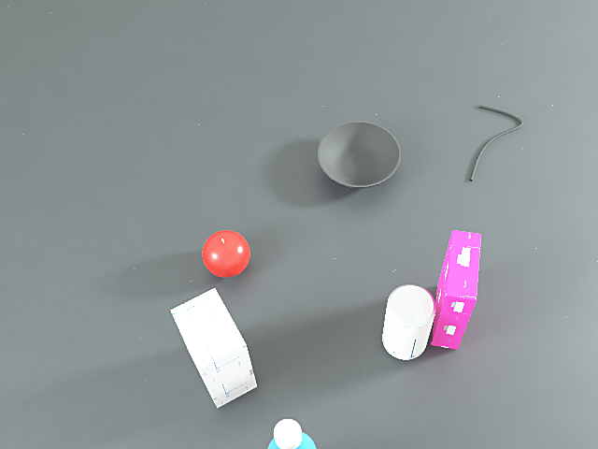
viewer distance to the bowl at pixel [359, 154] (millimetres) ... 1258
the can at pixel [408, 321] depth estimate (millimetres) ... 958
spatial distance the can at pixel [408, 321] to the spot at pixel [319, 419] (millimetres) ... 198
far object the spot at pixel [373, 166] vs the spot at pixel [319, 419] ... spot at pixel [373, 166]
